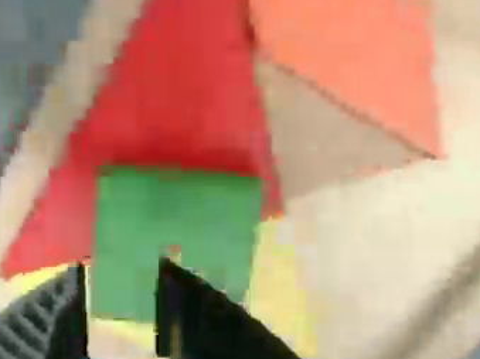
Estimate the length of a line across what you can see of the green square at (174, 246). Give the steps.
Real size ~ 3.5 cm
Opposite edges: (94, 241), (252, 252)
Size in pixels = sqrt((252 - 94)**2 + (252 - 241)**2) = 158 px
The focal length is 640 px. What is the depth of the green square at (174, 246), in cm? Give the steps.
Distance = focal length * real size / size in pixels = 640 * 3.5 / 158 = 14.2 cm
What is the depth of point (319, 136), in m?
0.14
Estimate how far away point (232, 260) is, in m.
0.14
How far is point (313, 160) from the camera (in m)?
0.15
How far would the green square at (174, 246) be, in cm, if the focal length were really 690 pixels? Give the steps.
Distance = focal length * real size / size in pixels = 690 * 3.5 / 158 = 15.3 cm
